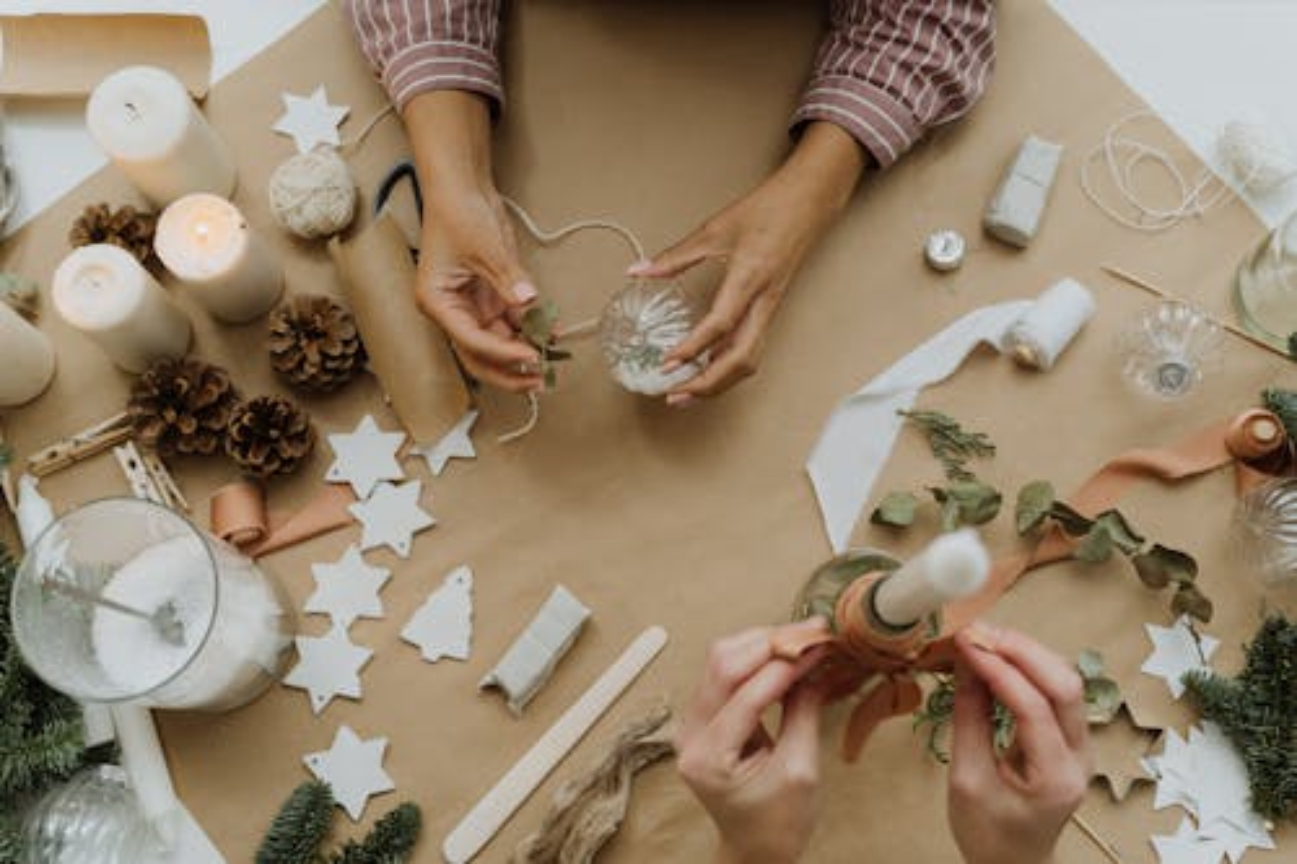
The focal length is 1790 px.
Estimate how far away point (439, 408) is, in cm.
109.1
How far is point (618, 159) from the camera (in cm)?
114.1
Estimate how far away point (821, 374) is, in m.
1.108
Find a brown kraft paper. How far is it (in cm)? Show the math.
Pixel: (400, 330)
Edge pixels: (361, 232), (439, 439)
Size in the image = sqrt((439 - 361)^2 + (439 - 232)^2) = 221 px
Real size ≈ 13.6 cm
Depth = focal length * real size / size in the image = 1790 * 13.6 / 221 = 110.2 cm
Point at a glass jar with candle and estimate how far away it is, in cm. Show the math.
Pixel: (146, 611)
Edge pixels: (16, 577), (286, 647)
Size in the image = sqrt((286 - 16)^2 + (647 - 577)^2) = 279 px
Real size ≈ 15.4 cm
Depth = focal length * real size / size in the image = 1790 * 15.4 / 279 = 98.8 cm
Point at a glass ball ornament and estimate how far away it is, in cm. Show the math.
Pixel: (89, 823)
Edge pixels: (24, 828), (143, 818)
Size in the image = sqrt((143 - 24)^2 + (828 - 818)^2) = 119 px
Real size ≈ 6.8 cm
Depth = focal length * real size / size in the image = 1790 * 6.8 / 119 = 102.3 cm
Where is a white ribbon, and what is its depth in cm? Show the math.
Pixel: (883, 421)
Edge pixels: (818, 499), (1012, 302)
Size in the image = sqrt((1012 - 818)^2 + (499 - 302)^2) = 276 px
Real size ≈ 17.0 cm
Depth = focal length * real size / size in the image = 1790 * 17.0 / 276 = 110.3 cm
